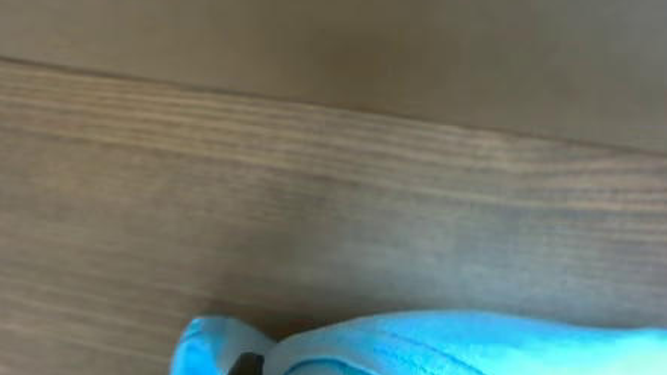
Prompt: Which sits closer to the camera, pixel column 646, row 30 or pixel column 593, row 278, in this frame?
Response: pixel column 646, row 30

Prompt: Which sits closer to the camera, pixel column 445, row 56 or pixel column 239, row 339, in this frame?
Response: pixel column 445, row 56

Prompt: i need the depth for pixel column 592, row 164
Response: 29.9 centimetres

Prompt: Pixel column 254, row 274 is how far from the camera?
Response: 28.2 centimetres

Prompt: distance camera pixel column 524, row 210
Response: 29.1 centimetres

